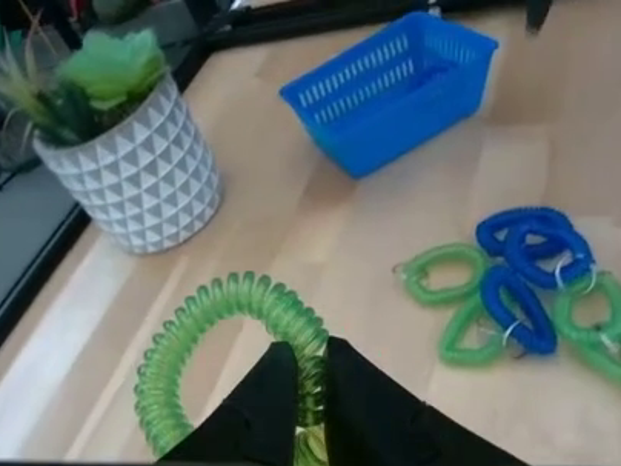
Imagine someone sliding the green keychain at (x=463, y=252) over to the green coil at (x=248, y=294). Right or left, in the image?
Left
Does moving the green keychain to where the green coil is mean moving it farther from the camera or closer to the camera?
Closer
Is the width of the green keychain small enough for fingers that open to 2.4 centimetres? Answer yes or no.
No
